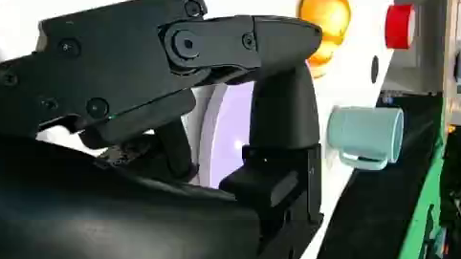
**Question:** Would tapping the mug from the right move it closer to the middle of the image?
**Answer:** yes

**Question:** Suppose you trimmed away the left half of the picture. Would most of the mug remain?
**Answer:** yes

